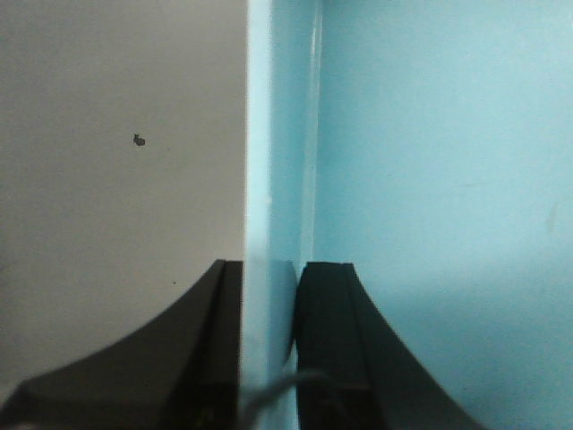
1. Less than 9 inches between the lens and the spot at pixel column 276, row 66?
yes
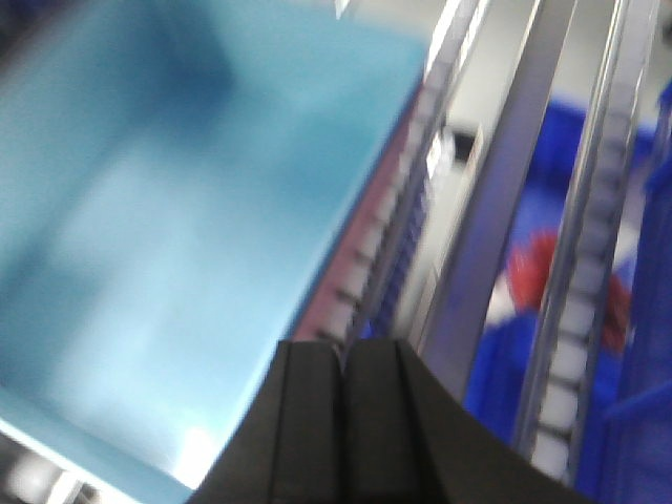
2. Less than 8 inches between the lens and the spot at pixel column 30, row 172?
no
